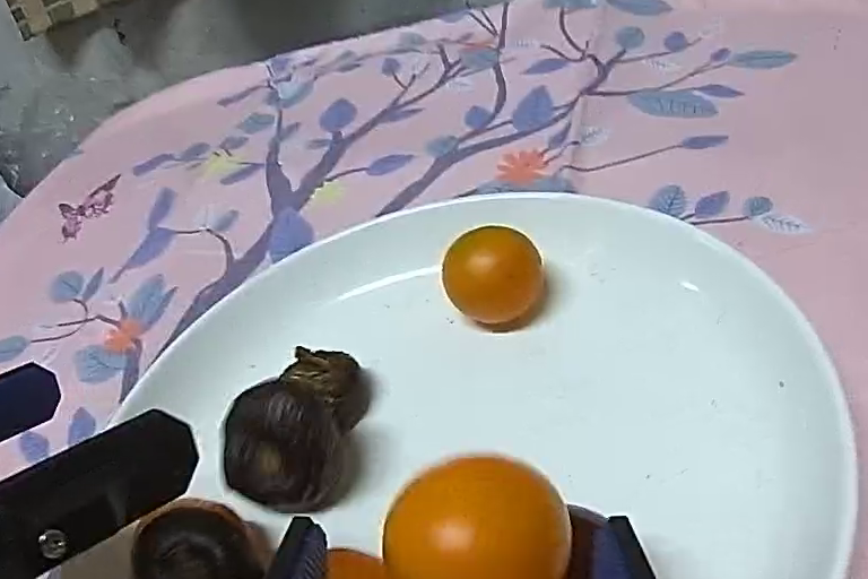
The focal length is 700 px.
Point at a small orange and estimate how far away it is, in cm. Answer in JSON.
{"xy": [491, 275], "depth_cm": 25.4}
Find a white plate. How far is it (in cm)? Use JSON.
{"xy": [663, 359], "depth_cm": 23.5}
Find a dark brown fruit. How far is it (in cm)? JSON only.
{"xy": [283, 454], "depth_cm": 22.3}
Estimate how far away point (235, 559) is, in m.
0.171
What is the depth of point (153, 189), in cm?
45.4
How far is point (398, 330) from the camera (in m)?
0.282
